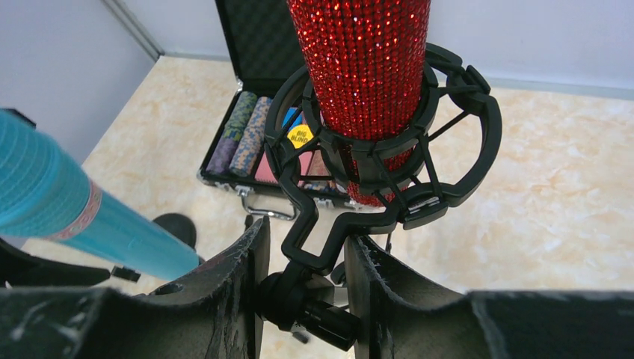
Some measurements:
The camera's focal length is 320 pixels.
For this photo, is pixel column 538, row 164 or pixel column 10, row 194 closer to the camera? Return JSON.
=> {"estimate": "pixel column 10, row 194"}
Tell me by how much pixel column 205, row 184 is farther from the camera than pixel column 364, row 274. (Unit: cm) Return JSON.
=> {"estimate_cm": 49.2}
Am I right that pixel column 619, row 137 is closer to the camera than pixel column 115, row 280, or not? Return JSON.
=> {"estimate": true}
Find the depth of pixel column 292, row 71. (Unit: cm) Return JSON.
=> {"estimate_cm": 60.0}
